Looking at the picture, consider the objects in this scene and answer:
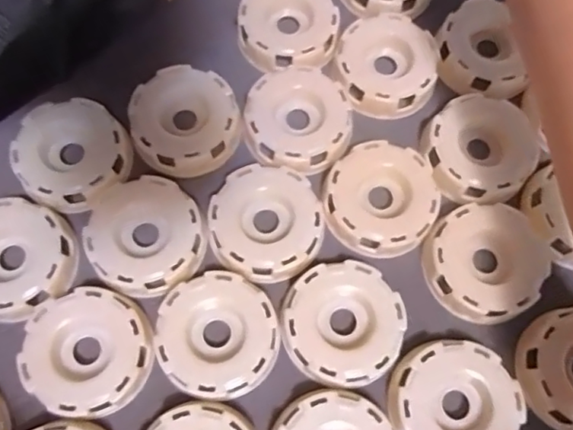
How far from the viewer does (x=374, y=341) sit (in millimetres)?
301

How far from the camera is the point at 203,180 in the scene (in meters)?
0.340

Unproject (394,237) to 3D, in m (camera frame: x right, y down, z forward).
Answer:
(0.061, 0.012, 0.321)

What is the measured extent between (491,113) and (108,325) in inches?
10.14

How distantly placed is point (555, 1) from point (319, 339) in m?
0.192

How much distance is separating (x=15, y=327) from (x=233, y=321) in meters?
0.123

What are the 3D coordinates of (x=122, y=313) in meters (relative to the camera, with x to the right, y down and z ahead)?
(-0.087, 0.052, 0.299)

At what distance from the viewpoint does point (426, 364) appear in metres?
0.299

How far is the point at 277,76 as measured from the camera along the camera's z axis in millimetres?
351

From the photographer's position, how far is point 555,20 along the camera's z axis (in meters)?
0.242

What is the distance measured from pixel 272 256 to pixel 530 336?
14.8 cm

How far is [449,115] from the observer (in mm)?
345

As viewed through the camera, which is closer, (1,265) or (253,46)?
(1,265)

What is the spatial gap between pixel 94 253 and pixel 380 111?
0.628ft

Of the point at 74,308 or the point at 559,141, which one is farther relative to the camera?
the point at 74,308

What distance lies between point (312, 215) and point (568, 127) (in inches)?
5.40

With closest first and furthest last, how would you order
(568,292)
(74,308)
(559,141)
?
(559,141)
(74,308)
(568,292)

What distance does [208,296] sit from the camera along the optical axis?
0.306m

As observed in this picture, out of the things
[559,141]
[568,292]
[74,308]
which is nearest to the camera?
[559,141]

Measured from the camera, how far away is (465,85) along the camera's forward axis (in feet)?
1.194

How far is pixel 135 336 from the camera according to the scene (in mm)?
296

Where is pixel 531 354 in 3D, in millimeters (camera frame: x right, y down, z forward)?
(132, 75, 308)

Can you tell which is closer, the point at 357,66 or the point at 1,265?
the point at 1,265
